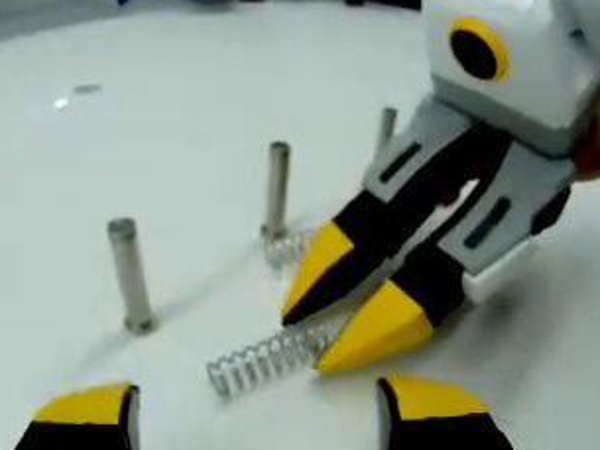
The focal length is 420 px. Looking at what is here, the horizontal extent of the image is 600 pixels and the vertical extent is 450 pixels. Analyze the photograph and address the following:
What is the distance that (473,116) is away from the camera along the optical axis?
0.176 meters

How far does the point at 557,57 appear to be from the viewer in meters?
0.117

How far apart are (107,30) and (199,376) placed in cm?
87.0

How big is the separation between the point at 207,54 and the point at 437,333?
0.550 metres

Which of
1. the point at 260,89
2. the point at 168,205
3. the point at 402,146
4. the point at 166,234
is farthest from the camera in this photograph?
the point at 260,89

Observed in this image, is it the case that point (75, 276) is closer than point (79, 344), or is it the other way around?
point (79, 344)

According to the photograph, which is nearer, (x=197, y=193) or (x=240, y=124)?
(x=197, y=193)

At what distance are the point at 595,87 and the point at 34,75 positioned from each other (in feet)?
2.082

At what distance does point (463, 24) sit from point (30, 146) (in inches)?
13.76

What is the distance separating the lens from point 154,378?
0.161 m

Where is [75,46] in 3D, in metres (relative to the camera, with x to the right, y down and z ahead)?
(-0.411, -0.330, 0.641)

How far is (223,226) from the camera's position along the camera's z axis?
9.89 inches

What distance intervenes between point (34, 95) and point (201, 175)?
0.997 ft

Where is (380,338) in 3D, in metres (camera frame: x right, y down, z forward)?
(0.031, 0.043, 0.152)

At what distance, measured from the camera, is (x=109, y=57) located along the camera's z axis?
56.5cm

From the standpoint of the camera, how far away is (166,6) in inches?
83.56

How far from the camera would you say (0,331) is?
161 millimetres

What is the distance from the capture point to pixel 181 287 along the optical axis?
0.676ft

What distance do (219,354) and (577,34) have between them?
19.7 centimetres

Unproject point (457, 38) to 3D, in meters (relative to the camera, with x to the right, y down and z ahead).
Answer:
(0.061, -0.069, 0.139)

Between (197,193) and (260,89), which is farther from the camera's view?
(260,89)

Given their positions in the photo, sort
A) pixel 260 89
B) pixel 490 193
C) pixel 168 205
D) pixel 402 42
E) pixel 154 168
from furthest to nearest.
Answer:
1. pixel 402 42
2. pixel 260 89
3. pixel 154 168
4. pixel 168 205
5. pixel 490 193

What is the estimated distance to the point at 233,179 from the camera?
0.296m
